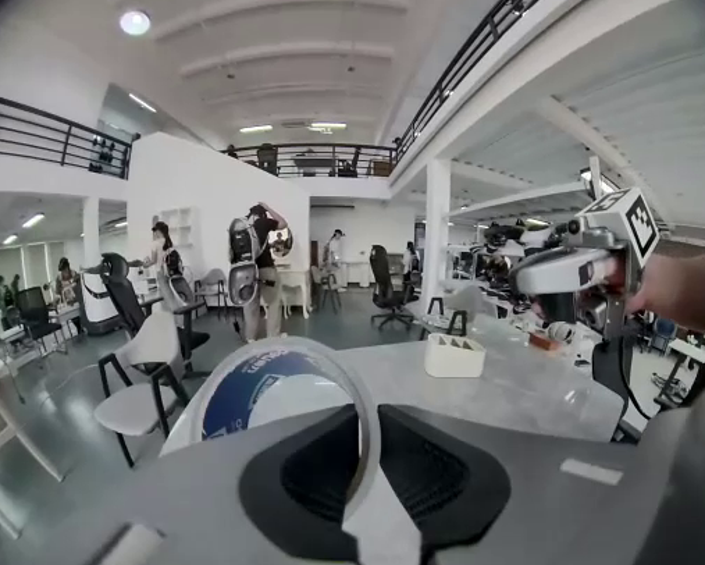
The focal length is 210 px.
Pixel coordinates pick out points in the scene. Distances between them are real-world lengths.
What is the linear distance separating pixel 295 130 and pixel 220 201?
5848mm

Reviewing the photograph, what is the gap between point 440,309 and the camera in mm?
2130

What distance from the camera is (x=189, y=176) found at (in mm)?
3220

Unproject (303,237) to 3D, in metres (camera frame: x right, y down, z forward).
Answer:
(-0.851, -0.795, 3.627)

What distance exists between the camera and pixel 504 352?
0.69 meters

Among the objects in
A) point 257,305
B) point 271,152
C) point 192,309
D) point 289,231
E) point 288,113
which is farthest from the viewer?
point 288,113

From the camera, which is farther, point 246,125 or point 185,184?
point 246,125

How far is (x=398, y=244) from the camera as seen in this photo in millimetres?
5902

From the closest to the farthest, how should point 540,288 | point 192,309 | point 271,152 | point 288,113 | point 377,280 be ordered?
point 540,288 → point 192,309 → point 377,280 → point 271,152 → point 288,113

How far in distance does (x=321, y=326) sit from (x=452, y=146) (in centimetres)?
301.0

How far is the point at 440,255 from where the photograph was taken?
2802mm

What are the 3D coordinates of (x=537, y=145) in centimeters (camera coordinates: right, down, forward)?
(239.4, -190.3, 194.0)

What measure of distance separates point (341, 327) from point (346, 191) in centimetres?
339.5

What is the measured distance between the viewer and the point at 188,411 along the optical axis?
385 mm

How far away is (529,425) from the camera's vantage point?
324mm

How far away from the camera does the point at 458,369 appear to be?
554mm

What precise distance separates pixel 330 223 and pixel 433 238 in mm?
3553

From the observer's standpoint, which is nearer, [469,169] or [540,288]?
[540,288]

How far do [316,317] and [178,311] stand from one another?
2.36 meters

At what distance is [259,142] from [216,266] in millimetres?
6494

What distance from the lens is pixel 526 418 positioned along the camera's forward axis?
1.137ft

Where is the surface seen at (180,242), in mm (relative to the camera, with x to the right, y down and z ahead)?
(-3138, -772, 3262)

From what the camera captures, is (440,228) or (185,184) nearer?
(440,228)
